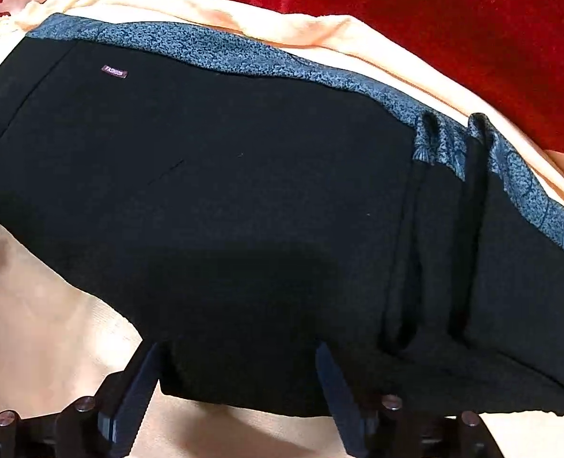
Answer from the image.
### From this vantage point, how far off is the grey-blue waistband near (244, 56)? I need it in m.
0.173 m

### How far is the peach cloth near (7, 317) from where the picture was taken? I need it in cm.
13.7 cm

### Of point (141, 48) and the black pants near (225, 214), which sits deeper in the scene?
point (141, 48)

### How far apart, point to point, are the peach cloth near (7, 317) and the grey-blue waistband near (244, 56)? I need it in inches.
9.9 in

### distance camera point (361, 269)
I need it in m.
0.134 m

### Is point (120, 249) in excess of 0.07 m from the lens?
yep

